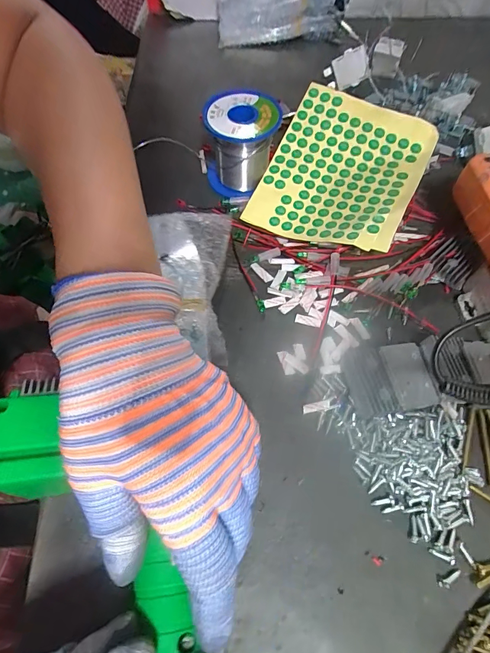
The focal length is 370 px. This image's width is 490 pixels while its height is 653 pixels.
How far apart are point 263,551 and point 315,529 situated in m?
0.033

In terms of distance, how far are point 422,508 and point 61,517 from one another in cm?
21.6

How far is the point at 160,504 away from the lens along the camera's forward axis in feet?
0.451

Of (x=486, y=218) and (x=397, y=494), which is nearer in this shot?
(x=397, y=494)

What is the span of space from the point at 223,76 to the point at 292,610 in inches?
21.69

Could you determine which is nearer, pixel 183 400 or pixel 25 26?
pixel 183 400

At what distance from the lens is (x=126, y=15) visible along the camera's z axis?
0.865m

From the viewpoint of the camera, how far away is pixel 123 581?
0.165m

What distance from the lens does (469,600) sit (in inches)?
7.89

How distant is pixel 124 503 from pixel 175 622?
56 millimetres

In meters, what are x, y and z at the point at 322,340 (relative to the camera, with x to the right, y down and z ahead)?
(0.057, 0.010, 0.274)

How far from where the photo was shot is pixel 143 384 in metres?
0.147

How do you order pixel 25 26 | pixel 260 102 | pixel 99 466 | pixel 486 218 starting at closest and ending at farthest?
1. pixel 99 466
2. pixel 25 26
3. pixel 486 218
4. pixel 260 102

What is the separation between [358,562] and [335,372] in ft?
0.380

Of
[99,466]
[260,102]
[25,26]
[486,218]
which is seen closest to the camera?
[99,466]

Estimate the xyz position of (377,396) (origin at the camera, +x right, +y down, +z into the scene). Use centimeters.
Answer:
(8.8, 4.7, 24.4)

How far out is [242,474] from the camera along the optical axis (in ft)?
0.554

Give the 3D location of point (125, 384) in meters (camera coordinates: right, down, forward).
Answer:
(-0.047, 0.023, 0.144)

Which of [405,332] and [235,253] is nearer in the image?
[405,332]

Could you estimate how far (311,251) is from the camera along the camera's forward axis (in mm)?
311

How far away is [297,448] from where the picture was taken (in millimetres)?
239

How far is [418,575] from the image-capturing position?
8.13 inches

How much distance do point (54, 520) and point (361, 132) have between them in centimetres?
39.1
